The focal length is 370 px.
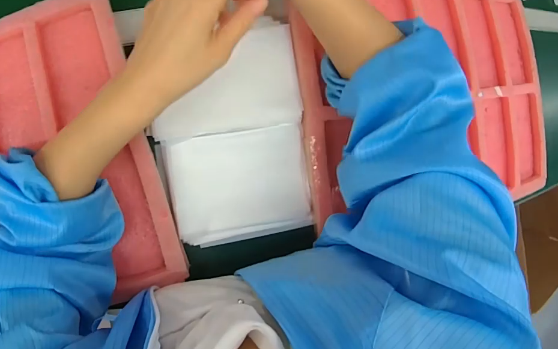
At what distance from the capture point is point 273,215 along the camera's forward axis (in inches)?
16.14

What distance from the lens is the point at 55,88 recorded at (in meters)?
0.33

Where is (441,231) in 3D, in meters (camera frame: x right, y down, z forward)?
(0.113, 0.042, 0.237)

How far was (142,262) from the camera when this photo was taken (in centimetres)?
36.4

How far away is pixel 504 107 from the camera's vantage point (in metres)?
0.49

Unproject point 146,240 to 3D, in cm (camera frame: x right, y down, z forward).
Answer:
(-13.8, 7.3, 36.7)

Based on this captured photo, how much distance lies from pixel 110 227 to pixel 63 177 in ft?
0.26

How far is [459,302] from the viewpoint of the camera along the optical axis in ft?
0.67

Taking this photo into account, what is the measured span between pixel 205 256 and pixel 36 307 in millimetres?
209

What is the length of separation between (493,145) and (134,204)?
19.42 inches

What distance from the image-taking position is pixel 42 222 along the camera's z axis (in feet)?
0.82

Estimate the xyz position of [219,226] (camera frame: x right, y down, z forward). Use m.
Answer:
(-0.064, 0.058, 0.397)

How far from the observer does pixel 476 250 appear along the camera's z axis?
0.730 ft

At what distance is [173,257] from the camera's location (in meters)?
0.36

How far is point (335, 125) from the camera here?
40.8cm

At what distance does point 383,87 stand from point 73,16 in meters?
0.32
